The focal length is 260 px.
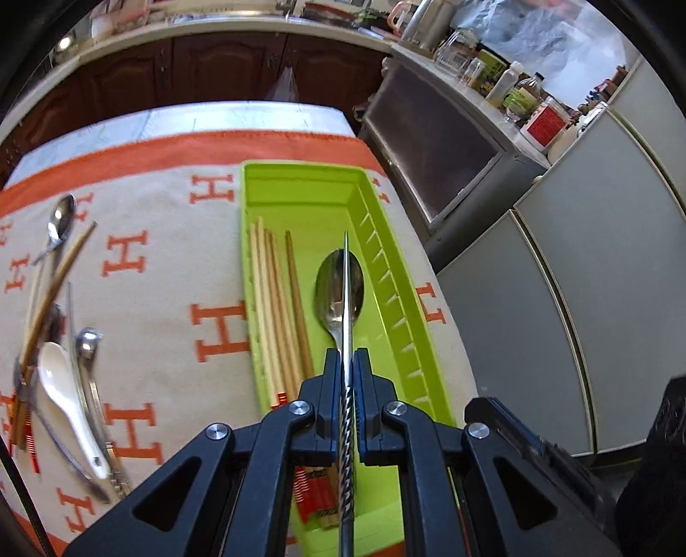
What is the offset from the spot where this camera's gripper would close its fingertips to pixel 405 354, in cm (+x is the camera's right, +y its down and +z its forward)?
(4.9, 1.6, 6.5)

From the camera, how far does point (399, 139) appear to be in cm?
71.5

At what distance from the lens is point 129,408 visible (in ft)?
0.415

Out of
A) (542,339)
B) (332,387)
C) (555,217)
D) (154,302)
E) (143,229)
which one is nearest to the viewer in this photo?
(332,387)

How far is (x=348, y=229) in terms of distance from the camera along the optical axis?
0.256 meters

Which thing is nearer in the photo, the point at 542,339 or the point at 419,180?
the point at 542,339

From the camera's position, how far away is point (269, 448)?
0.060 m

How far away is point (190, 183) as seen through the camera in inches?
8.82

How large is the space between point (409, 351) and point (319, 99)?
0.959 m

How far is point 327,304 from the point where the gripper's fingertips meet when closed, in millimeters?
67

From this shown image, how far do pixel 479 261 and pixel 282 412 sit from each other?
59.7cm

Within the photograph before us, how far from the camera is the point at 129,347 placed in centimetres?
14.5

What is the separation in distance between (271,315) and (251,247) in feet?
0.202

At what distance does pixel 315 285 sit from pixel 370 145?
0.884m

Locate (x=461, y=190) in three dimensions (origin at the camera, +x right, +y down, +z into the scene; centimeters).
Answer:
(27.9, -23.2, 53.7)

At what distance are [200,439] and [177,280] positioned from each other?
0.159m

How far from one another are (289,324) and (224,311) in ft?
0.166

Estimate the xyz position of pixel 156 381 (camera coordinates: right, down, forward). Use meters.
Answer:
(-0.131, 0.065, 0.144)

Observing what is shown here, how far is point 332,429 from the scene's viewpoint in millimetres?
73

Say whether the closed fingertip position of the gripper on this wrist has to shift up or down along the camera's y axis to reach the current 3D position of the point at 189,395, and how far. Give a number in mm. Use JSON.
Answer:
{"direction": "down", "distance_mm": 38}

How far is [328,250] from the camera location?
23.7 centimetres

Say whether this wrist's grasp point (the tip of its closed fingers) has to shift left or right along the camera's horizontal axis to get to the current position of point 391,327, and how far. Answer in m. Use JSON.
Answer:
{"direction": "right", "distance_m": 0.041}

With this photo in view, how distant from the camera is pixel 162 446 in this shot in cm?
12.5

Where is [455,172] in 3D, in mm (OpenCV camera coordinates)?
(279, -287, 556)

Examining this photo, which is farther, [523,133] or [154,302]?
[523,133]

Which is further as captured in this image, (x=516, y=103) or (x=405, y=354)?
(x=516, y=103)

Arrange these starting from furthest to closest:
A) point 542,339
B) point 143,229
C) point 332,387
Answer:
point 542,339 > point 143,229 > point 332,387
